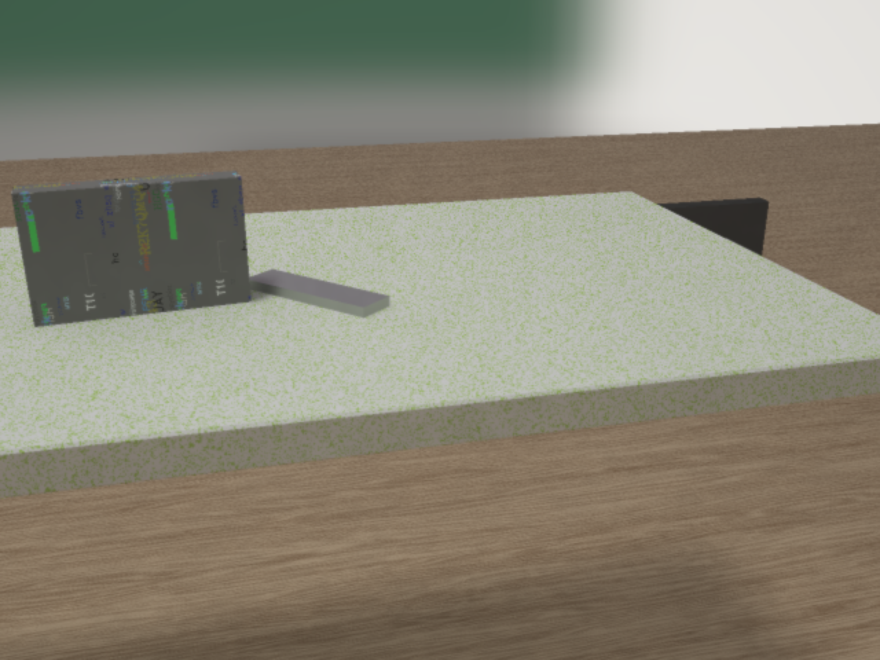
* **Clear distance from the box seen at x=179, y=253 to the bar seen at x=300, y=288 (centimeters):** 0.8
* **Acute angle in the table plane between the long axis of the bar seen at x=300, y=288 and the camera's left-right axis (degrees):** 34
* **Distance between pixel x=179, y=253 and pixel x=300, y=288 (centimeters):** 9.7
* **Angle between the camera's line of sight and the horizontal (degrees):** 21
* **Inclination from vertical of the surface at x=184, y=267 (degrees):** 0
